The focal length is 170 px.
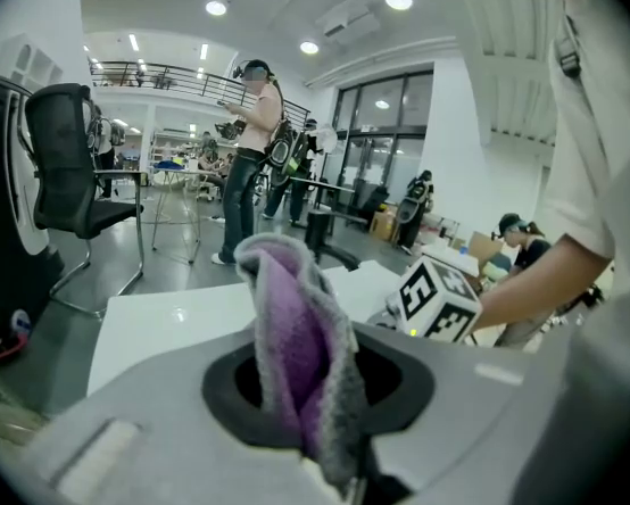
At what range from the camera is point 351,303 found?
1.325 feet

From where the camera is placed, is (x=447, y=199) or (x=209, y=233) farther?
(x=447, y=199)

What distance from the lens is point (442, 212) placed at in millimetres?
3047

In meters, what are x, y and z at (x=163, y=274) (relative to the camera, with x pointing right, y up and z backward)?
(-1.012, -0.171, -0.925)

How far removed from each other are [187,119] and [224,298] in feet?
21.68

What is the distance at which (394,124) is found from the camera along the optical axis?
11.994 ft

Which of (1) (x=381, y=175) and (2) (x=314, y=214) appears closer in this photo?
(2) (x=314, y=214)

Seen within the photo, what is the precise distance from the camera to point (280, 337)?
0.07 m

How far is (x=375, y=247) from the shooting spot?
2754 millimetres

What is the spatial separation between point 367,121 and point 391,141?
44.82 inches

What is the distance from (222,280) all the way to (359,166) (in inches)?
190.82

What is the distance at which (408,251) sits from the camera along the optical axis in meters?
2.85

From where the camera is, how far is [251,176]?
1.14 m

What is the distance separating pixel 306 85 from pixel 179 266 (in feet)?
24.04

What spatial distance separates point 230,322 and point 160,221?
2.22 meters

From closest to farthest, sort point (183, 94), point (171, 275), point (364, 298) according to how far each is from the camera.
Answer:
point (364, 298) < point (171, 275) < point (183, 94)

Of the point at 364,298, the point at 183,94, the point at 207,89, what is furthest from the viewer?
the point at 207,89

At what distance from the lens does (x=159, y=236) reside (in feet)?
4.35

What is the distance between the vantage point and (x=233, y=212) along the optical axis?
45.88 inches

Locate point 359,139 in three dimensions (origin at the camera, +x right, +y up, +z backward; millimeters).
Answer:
(1386, 3382, -4461)

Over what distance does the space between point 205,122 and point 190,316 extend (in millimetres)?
6465

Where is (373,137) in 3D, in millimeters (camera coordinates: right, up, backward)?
(1710, 3266, -4158)

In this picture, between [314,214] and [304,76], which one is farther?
[304,76]
